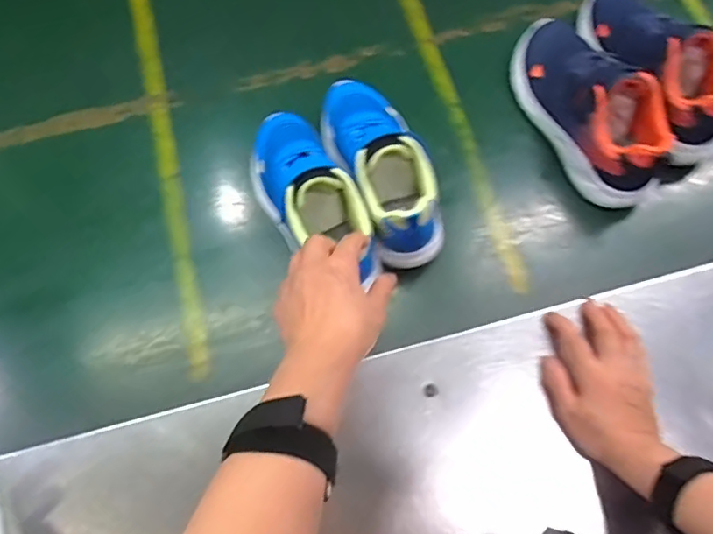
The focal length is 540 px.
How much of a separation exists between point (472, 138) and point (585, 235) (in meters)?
0.175

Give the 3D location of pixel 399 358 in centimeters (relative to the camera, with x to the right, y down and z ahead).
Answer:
(4.3, 9.1, 52.9)

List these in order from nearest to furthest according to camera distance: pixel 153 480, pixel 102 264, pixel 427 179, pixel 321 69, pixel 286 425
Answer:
pixel 286 425 < pixel 153 480 < pixel 427 179 < pixel 102 264 < pixel 321 69

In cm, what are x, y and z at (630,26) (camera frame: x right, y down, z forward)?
(31.6, -27.7, 62.8)

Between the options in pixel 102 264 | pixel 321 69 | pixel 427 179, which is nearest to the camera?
pixel 427 179

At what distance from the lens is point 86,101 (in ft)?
2.453

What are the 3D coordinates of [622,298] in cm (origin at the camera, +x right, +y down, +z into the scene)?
(26.7, 3.2, 54.2)

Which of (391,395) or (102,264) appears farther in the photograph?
(102,264)

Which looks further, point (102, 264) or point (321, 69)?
point (321, 69)

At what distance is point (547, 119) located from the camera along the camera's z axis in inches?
25.04

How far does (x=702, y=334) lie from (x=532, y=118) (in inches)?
11.86

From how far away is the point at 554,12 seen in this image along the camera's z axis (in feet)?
2.419

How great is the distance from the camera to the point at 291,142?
598 mm

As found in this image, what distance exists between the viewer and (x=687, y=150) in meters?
0.599

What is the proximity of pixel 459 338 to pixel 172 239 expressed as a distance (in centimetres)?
33.7

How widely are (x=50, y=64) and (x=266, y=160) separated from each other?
14.82 inches

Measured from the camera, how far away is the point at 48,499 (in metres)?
0.476

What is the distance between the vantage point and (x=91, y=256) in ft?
2.022

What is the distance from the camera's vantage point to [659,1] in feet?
2.423

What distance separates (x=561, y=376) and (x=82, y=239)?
1.793 ft

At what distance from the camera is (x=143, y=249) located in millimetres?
610

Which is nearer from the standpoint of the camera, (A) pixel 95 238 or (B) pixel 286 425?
(B) pixel 286 425

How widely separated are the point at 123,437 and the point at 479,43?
2.018ft
